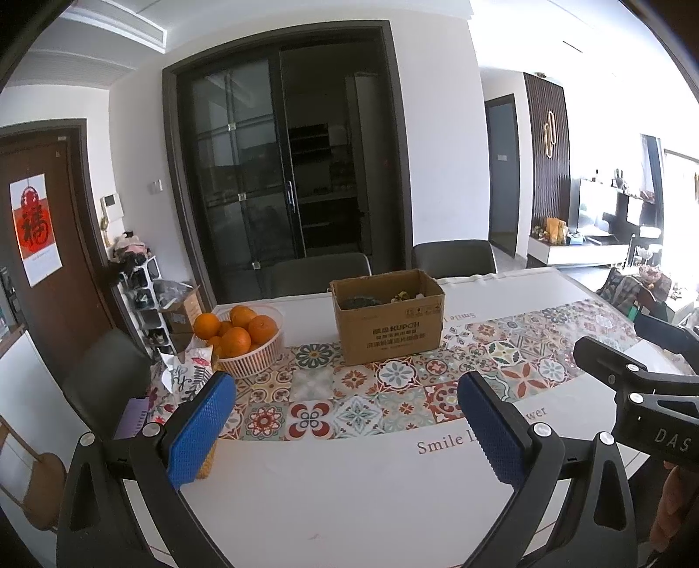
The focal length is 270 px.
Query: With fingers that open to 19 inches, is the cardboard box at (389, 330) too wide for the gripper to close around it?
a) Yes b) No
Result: b)
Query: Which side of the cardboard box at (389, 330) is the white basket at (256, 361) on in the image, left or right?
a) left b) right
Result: a)
